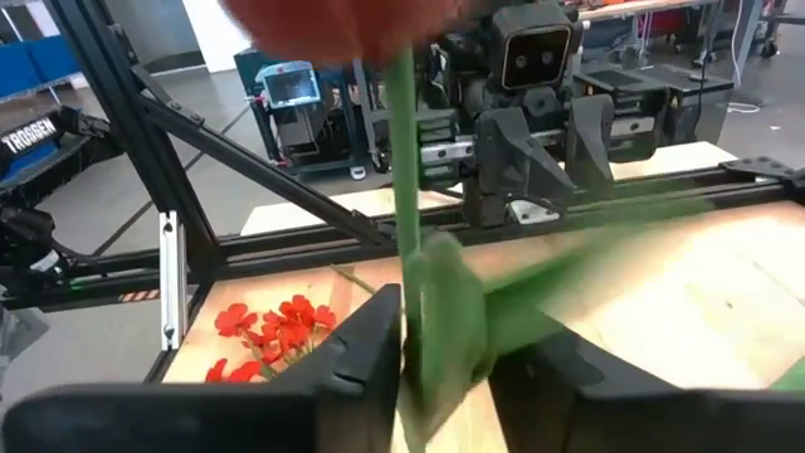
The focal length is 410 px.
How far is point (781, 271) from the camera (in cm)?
39.0
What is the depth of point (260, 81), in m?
2.249
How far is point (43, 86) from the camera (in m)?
2.768
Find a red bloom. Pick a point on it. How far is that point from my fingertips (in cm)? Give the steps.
Where the fingertips would meet: pixel (444, 297), depth ≈ 10.9 cm
Red bloom: pixel (235, 320), depth ≈ 37.1 cm
Forward = object depth − fingertip depth = 37.1 − 10.9 = 26.2 cm
Right of the fingertips ≈ -16.6 cm
Down from the fingertips ≈ 6.6 cm
Total distance = √(forward² + right² + down²) = √(26.2² + (-16.6)² + 6.6²) = 31.7 cm
